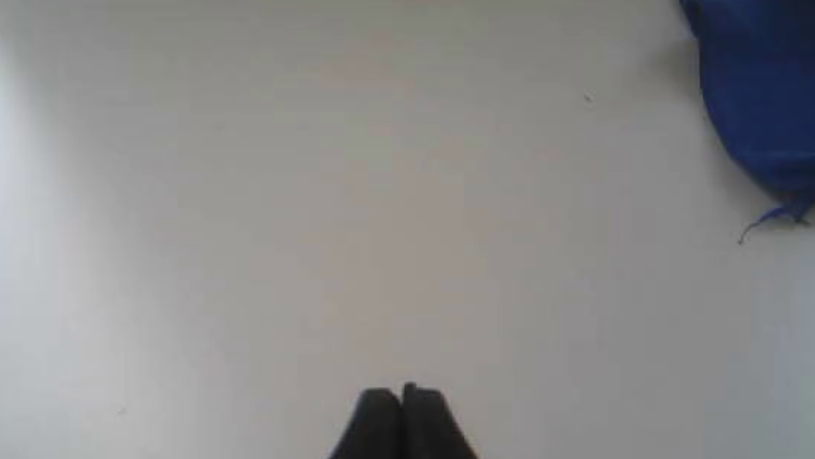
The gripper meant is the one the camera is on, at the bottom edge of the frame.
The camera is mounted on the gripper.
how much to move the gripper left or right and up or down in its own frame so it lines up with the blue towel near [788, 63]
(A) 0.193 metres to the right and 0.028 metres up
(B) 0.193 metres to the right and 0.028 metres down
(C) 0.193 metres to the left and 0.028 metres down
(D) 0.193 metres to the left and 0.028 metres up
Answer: (A) 0.193 metres to the right and 0.028 metres up
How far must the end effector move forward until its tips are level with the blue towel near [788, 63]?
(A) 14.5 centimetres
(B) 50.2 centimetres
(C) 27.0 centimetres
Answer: (C) 27.0 centimetres
